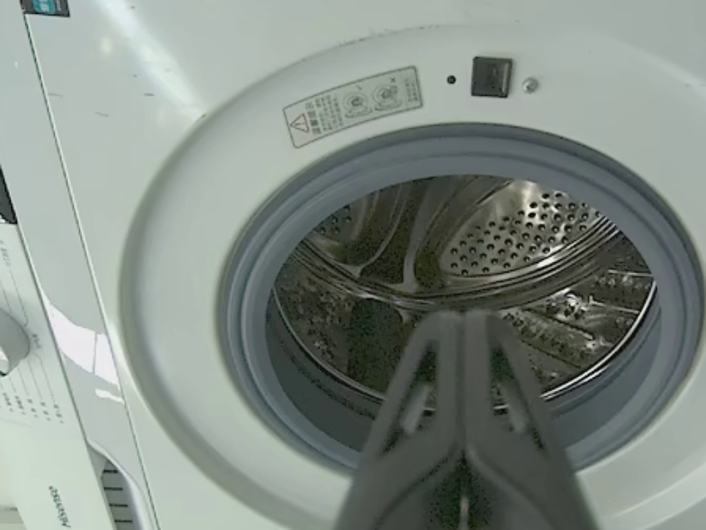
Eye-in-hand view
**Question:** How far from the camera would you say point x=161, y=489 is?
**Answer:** 64.2 cm.

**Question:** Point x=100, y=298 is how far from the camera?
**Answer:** 52.8 cm.

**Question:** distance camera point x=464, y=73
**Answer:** 42.8 cm.

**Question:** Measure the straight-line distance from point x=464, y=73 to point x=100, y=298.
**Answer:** 27.7 cm.

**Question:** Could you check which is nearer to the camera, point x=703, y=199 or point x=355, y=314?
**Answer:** Point x=703, y=199.

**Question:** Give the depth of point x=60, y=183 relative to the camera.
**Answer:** 47.6 cm.

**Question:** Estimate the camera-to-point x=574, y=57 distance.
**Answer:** 41.5 cm.

